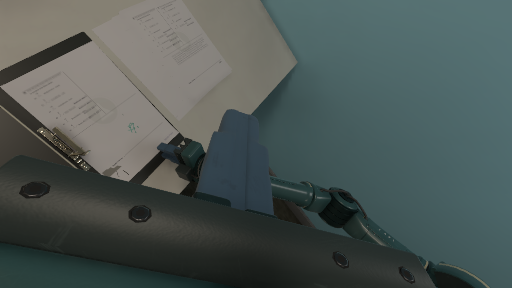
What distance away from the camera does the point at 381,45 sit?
3.132 feet

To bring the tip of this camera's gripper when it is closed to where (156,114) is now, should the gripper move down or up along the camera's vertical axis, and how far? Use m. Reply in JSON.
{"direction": "up", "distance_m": 0.068}

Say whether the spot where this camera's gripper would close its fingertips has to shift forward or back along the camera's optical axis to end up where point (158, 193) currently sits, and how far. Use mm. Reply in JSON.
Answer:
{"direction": "back", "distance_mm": 90}

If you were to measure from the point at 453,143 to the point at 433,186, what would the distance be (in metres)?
0.280

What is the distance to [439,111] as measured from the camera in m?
1.002

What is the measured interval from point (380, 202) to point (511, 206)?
1.789ft

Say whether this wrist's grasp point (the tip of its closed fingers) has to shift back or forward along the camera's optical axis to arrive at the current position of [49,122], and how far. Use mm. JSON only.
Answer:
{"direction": "forward", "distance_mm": 377}

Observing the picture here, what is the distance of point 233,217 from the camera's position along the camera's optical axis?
64 millimetres

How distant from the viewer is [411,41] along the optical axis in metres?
0.898

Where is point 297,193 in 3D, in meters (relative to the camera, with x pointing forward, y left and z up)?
(0.608, -0.099, -0.118)

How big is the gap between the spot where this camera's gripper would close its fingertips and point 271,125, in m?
1.391

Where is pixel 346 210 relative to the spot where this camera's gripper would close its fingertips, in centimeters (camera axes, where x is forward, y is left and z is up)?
(47.5, -23.3, -17.4)

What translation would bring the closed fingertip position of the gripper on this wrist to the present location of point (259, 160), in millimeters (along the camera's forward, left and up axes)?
(-40, -12, -18)

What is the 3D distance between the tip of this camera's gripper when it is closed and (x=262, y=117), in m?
1.387

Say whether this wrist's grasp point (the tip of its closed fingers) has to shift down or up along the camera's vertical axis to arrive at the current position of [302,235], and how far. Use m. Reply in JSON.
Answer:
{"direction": "down", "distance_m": 0.035}

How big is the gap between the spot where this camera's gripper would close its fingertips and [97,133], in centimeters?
55.7

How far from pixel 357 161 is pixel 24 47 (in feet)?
4.476

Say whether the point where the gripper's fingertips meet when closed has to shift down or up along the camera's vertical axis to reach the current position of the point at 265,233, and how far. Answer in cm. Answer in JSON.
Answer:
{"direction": "down", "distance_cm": 3.3}

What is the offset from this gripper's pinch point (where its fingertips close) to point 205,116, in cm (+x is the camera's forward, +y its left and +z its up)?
(63.3, 14.5, 7.4)

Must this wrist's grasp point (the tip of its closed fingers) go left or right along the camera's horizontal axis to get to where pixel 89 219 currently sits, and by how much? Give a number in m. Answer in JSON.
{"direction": "left", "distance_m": 0.022}
